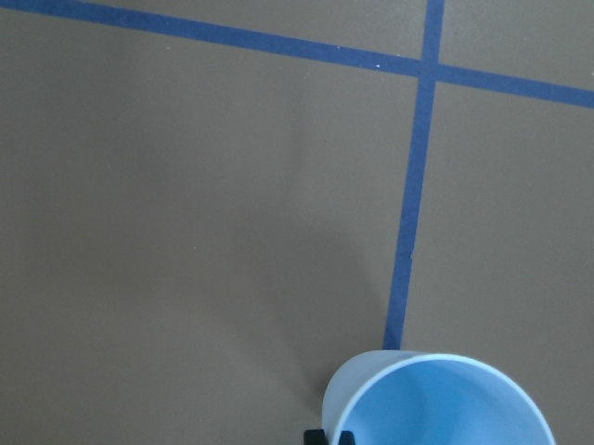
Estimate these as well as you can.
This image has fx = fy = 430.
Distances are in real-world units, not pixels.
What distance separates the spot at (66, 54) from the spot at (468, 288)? 24.8 centimetres
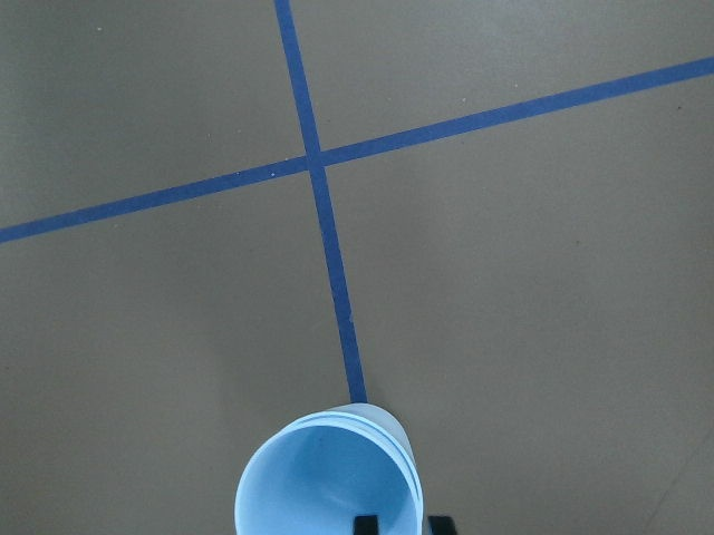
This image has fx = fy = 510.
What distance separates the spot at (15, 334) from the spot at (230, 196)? 17.6 centimetres
